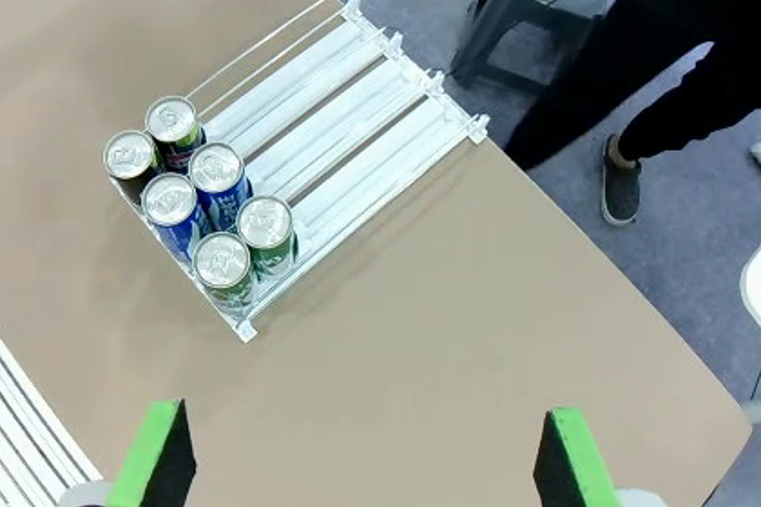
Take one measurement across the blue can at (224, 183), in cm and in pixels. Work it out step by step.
Real span ≈ 4.7 cm
Edge pixels: (200, 195), (246, 174)
Span in the image = √((246 - 200)² + (195 - 174)²) = 51 px
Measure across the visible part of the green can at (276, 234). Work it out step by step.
Real span ≈ 4.6 cm
Edge pixels: (245, 241), (295, 230)
Span in the image = √((295 - 245)² + (241 - 230)²) = 51 px
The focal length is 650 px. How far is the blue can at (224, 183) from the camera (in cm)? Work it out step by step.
Distance = focal length × real span / span in the image = 650 × 4.7 / 51 = 59.9 cm
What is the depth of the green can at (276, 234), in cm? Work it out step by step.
Distance = focal length × real span / span in the image = 650 × 4.6 / 51 = 58.6 cm
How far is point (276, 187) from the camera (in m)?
0.739
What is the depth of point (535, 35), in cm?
185.7
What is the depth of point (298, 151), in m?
0.754
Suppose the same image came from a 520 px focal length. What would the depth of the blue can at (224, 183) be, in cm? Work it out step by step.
Distance = focal length × real span / span in the image = 520 × 4.7 / 51 = 47.9 cm
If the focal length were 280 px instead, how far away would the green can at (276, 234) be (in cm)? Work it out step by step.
Distance = focal length × real span / span in the image = 280 × 4.6 / 51 = 25.3 cm
